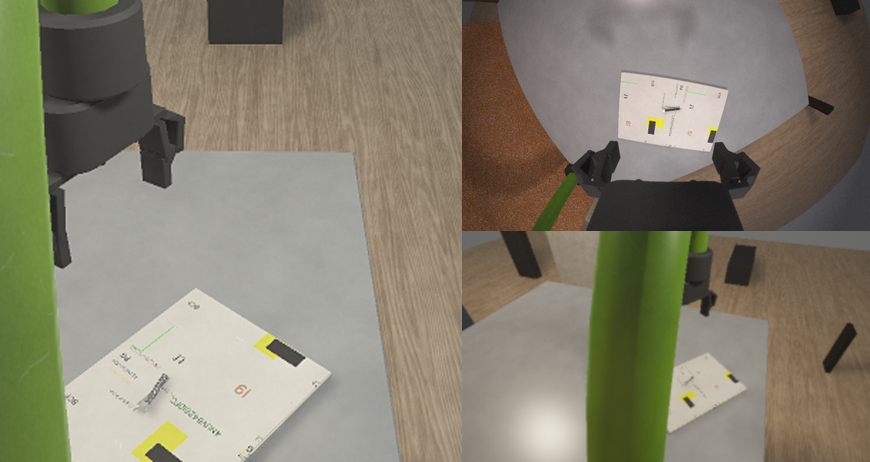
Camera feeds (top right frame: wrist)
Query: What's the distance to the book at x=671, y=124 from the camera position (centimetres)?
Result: 34 centimetres.
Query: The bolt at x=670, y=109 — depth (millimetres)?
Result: 325 millimetres.
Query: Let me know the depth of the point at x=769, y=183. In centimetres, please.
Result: 153 centimetres.
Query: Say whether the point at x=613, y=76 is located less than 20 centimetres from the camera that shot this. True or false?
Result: False.
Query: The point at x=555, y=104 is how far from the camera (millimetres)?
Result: 348 millimetres.
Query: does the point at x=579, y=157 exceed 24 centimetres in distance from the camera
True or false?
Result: True.
